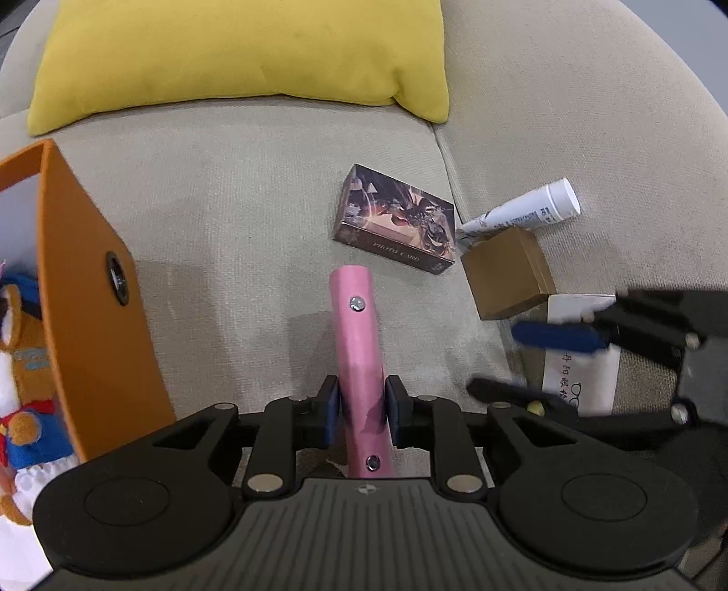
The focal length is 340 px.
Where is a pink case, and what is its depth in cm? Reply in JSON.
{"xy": [360, 359], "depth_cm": 13.7}
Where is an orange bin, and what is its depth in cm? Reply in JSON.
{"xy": [87, 296], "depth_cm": 8.5}
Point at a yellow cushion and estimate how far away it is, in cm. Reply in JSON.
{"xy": [237, 59], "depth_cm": 20.2}
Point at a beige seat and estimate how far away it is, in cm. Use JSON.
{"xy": [228, 205], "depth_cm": 21.2}
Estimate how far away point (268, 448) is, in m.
0.074
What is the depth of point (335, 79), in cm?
25.1
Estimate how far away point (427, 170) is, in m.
0.311
